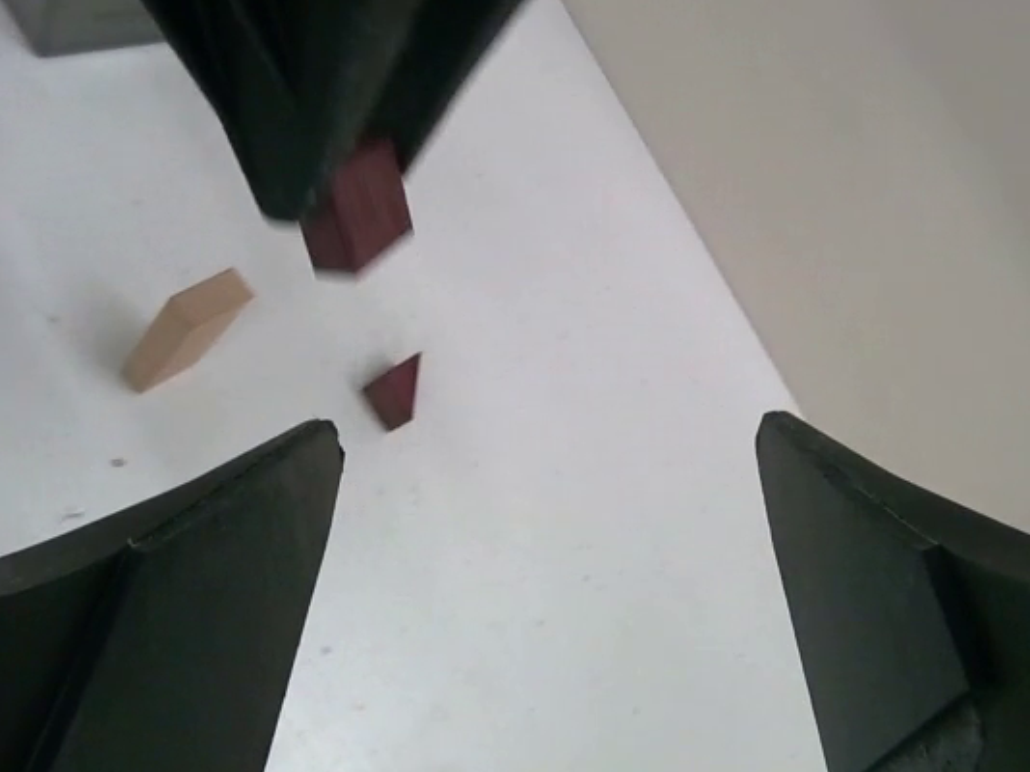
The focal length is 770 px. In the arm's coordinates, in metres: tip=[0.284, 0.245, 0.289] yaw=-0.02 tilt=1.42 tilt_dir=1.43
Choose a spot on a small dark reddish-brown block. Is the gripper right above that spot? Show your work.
Small dark reddish-brown block: pixel (359, 220)
Spot straight below the gripper: (179, 609)
Gap right in the image ≈ -0.028 m, ignoring height (the point only appears right of the landing spot because of the viewpoint)
Gap up in the image ≈ 0.063 m
Image right, in the arm's axes = (cos(yaw), sin(yaw)) = (cos(-0.02), sin(-0.02)) = (1.000, -0.020)
Image up, in the arm's axes = (-sin(yaw), cos(yaw)) = (0.020, 1.000)
Move = gap right × image right + gap up × image up = -0.028 × (1.000, -0.020) + 0.063 × (0.020, 1.000) = (-0.027, 0.064) m
Target = tip + move = (0.284, 0.245) + (-0.027, 0.064) = (0.257, 0.309) m
Distance to move = √((-0.027)² + 0.064²) = 0.069 m
Lined up (within 0.02 m)? 0.069 ≥ 0.02, so no
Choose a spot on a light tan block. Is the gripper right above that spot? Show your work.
Light tan block: pixel (199, 313)
Spot straight below the gripper: (179, 609)
Gap right in the image ≈ -0.038 m, ignoring height (the point only appears right of the landing spot because of the viewpoint)
Gap up in the image ≈ 0.093 m
Image right, in the arm's axes = (cos(yaw), sin(yaw)) = (cos(-0.02), sin(-0.02)) = (1.000, -0.020)
Image up, in the arm's axes = (-sin(yaw), cos(yaw)) = (0.020, 1.000)
Move = gap right × image right + gap up × image up = -0.038 × (1.000, -0.020) + 0.093 × (0.020, 1.000) = (-0.036, 0.094) m
Target = tip + move = (0.284, 0.245) + (-0.036, 0.094) = (0.248, 0.339) m
Distance to move = √((-0.036)² + 0.094²) = 0.101 m
Lined up (within 0.02 m)? 0.101 ≥ 0.02, so no
